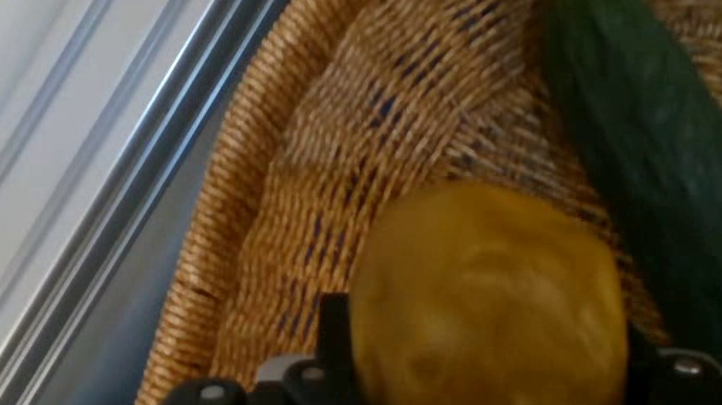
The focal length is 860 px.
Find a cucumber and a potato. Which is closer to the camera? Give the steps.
Cucumber: at (658, 147), depth ~ 24.1 cm
Potato: at (488, 321), depth ~ 13.6 cm
Compare the depths: 13.6 < 24.1
Closer: potato
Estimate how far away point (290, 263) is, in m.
0.273
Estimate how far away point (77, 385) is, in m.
0.405
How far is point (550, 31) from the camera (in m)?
0.272
